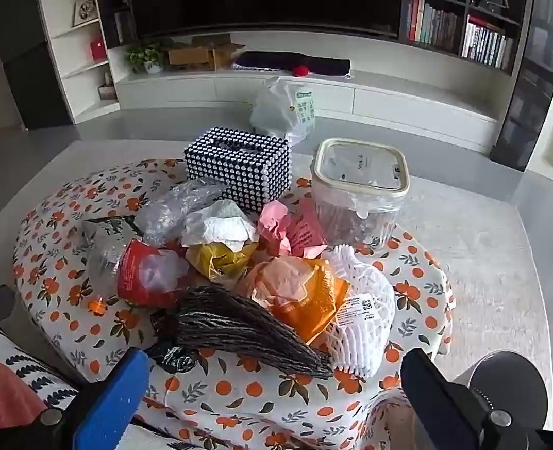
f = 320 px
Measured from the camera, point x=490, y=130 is 60.0 inches away.
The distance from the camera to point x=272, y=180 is 22.7 inches.
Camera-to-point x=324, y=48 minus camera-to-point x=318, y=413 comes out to 60.5 inches.
